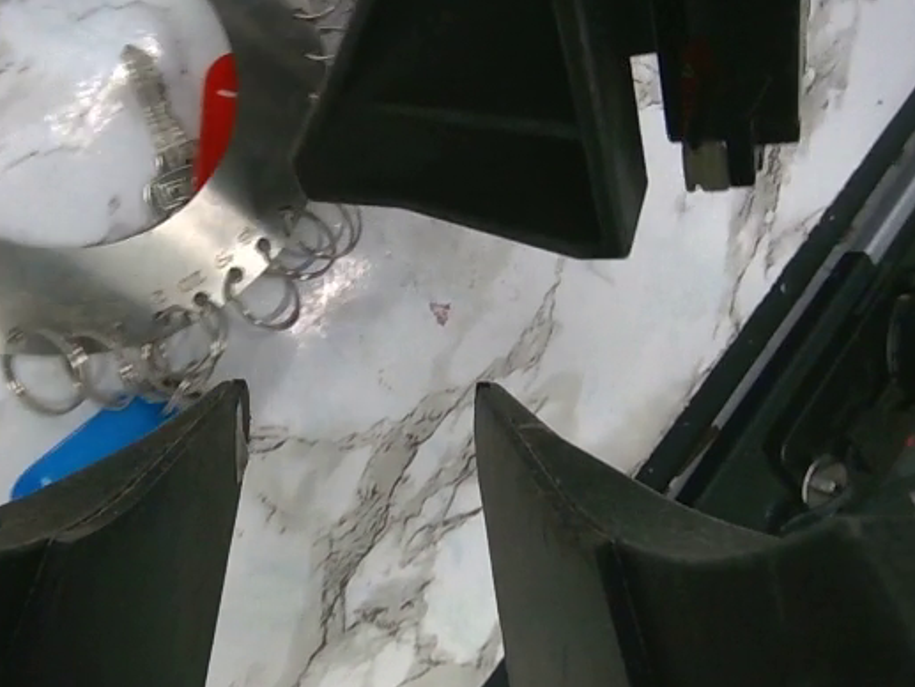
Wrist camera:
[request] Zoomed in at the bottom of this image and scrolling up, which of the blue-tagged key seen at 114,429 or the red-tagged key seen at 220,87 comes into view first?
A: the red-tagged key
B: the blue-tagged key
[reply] B
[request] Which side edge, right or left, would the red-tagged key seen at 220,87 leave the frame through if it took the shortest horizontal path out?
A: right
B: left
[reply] B
